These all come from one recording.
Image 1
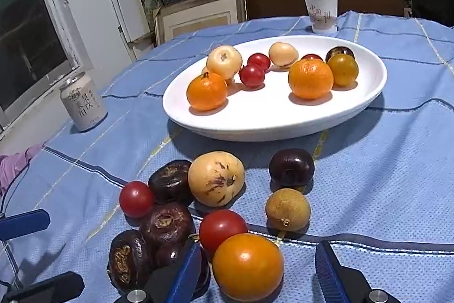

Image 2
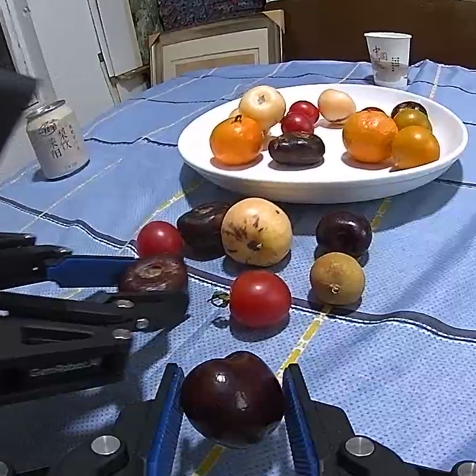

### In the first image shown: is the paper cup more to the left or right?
right

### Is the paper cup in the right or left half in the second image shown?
right

